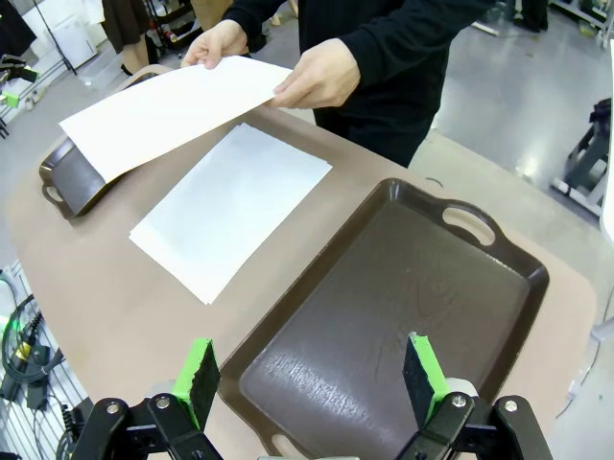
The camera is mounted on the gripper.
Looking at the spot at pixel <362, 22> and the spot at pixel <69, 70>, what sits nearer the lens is the spot at pixel <362, 22>.
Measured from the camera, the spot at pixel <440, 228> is 479 mm away.
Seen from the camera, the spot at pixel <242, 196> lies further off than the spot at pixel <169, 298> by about 77 mm.
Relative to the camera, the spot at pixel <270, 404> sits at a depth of 385 mm.
